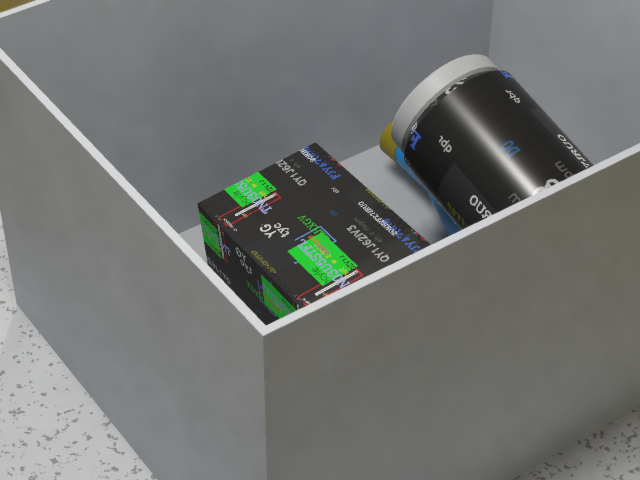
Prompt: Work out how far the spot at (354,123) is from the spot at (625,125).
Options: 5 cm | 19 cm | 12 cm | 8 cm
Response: 19 cm

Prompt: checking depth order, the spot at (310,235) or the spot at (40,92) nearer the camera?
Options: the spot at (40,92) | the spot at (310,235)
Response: the spot at (40,92)

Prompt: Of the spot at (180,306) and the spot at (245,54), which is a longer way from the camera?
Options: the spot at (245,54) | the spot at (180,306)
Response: the spot at (245,54)

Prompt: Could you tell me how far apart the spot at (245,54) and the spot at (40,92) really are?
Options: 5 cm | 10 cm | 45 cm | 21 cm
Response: 21 cm

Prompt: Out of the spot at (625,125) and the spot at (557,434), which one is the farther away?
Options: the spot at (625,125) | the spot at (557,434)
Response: the spot at (625,125)

